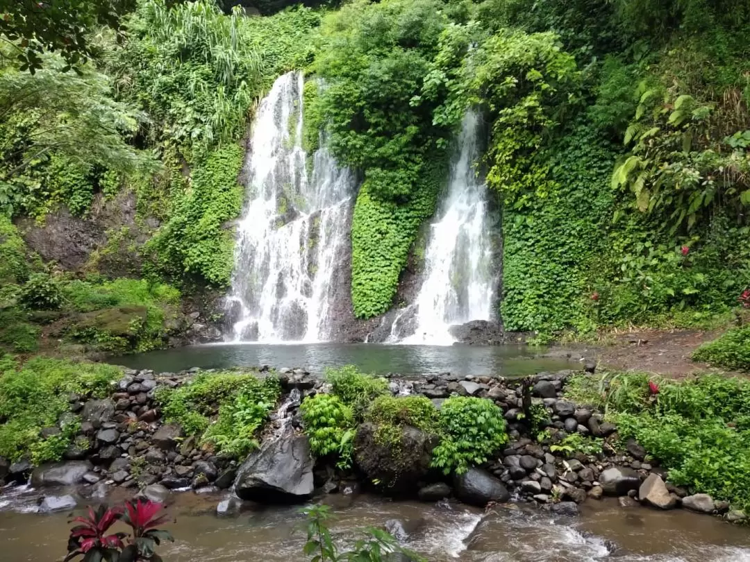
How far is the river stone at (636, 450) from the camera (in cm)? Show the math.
Opposite edges: (626, 442), (644, 457)
Actual span ≈ 27.3 cm
Apparent span = √((644 - 626)² + (457 - 442)²) = 23 px
Focal length ≈ 520 px
Distance from the camera = focal length × actual span / apparent span = 520 × 27.3 / 23 = 617.2 cm
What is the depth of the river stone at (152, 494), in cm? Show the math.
Opposite edges: (141, 489), (166, 500)
Actual span ≈ 31.4 cm
Apparent span = √((166 - 141)² + (500 - 489)²) = 27 px
Distance from the camera = focal length × actual span / apparent span = 520 × 31.4 / 27 = 604.7 cm
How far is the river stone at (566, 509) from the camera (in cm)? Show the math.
Opposite edges: (549, 508), (578, 509)
Actual span ≈ 29.9 cm
Apparent span = √((578 - 549)² + (509 - 508)²) = 29 px
Distance from the camera = focal length × actual span / apparent span = 520 × 29.9 / 29 = 536.1 cm
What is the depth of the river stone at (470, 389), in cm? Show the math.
Opposite edges: (459, 388), (482, 389)
Actual span ≈ 31.7 cm
Apparent span = √((482 - 459)² + (389 - 388)²) = 23 px
Distance from the camera = focal length × actual span / apparent span = 520 × 31.7 / 23 = 716.7 cm
